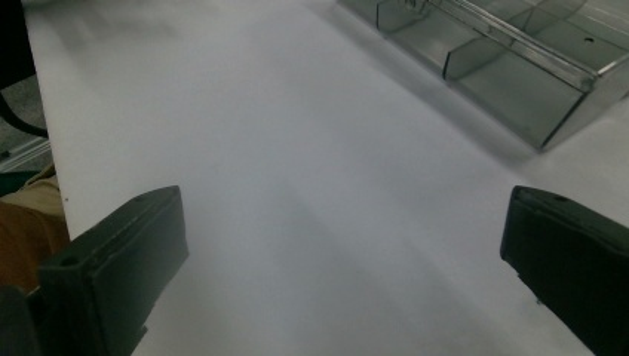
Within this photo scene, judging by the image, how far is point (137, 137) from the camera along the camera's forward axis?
7.56 inches

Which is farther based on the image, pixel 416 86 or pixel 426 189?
pixel 416 86

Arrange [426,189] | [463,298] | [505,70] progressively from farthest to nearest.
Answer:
[505,70], [426,189], [463,298]

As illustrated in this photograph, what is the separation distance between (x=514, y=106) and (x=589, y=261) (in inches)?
4.89

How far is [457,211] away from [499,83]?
0.264 ft

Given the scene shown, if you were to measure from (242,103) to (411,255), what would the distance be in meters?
0.13

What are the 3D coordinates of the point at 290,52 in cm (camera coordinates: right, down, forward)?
(-1.6, -8.4, 21.7)

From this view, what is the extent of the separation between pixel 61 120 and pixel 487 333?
10.37 inches

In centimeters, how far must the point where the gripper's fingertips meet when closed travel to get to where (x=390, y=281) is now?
4.7

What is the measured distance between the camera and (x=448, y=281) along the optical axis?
0.13 m

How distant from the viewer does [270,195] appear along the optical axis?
160mm

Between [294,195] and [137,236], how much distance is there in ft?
0.31

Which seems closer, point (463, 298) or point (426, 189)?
point (463, 298)

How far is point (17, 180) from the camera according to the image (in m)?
0.38

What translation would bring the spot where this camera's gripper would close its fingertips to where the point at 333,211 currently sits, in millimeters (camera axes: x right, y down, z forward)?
(0, 9, 39)

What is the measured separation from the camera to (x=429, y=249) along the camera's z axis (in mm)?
137

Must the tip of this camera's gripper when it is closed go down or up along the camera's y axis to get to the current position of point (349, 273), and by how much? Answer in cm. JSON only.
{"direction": "down", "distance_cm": 3.4}

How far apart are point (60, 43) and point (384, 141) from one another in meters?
0.27

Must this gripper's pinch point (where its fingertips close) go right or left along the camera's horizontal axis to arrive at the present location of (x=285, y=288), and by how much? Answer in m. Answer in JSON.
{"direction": "left", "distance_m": 0.021}

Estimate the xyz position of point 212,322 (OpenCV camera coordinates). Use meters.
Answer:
(-0.042, 0.060, 0.132)

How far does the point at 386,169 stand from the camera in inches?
6.28

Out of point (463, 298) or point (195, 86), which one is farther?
point (195, 86)

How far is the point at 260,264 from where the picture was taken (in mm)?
142

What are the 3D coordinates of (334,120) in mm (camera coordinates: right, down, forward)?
(11, -32, 180)

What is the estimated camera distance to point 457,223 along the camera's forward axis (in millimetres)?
141

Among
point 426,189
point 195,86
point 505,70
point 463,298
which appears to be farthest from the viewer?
point 195,86

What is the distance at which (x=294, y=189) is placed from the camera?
0.526ft
